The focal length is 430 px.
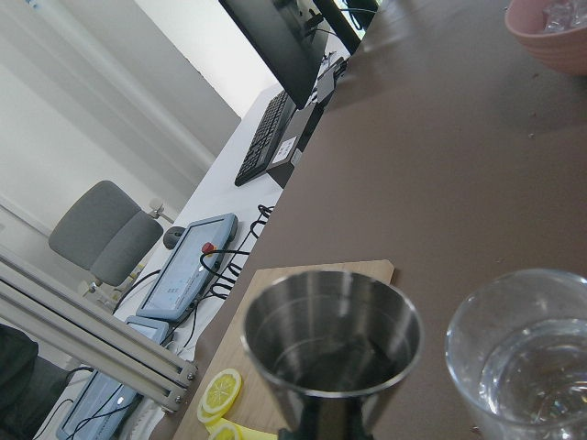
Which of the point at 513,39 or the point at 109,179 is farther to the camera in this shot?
the point at 109,179

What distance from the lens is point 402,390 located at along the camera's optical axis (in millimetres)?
396

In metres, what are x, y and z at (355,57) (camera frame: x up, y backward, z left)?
(0.400, -1.033, -0.149)

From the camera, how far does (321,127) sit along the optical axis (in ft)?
2.924

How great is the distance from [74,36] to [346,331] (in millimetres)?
2520

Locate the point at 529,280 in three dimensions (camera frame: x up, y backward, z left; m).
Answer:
(-0.024, -0.177, -0.098)

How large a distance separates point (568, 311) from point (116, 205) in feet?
7.525

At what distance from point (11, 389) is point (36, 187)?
4.365ft

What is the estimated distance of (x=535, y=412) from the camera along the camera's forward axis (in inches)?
7.33

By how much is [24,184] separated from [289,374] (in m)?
2.520

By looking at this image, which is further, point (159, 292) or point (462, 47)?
point (159, 292)

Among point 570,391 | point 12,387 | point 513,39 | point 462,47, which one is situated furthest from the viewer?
point 12,387

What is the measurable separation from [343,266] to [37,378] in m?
1.281

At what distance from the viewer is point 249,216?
1.075 m

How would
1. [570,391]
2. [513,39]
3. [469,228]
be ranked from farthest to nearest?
1. [513,39]
2. [469,228]
3. [570,391]

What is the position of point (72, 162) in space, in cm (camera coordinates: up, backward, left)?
(34.3, -243.8, 126.4)

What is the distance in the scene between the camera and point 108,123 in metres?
2.611

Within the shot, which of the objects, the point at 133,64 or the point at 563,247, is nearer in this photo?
the point at 563,247

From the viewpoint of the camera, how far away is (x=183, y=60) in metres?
2.250

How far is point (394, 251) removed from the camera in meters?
0.518

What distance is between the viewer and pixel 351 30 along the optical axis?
1.078m

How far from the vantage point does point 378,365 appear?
0.174 m

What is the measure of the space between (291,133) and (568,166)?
0.732 meters
